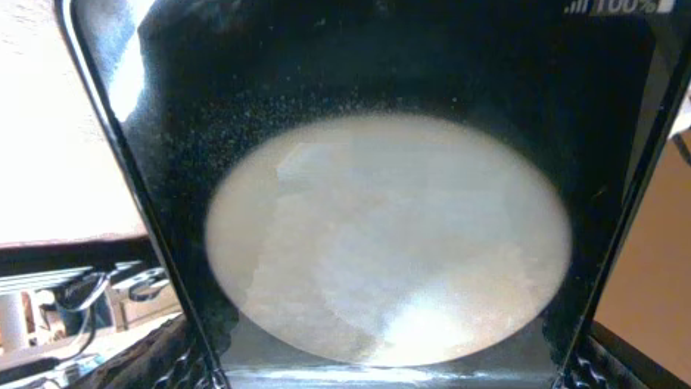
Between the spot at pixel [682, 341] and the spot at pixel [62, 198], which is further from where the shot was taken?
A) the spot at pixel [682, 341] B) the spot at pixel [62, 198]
A) the spot at pixel [682, 341]
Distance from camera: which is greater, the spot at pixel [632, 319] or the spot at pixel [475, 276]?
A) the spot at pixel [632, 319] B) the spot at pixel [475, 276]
A) the spot at pixel [632, 319]
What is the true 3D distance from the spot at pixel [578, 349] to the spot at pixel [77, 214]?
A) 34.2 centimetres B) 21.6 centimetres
A) 34.2 centimetres
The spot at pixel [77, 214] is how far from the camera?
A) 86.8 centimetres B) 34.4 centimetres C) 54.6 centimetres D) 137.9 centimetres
B) 34.4 centimetres
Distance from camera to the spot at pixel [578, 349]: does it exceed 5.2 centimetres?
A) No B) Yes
B) Yes
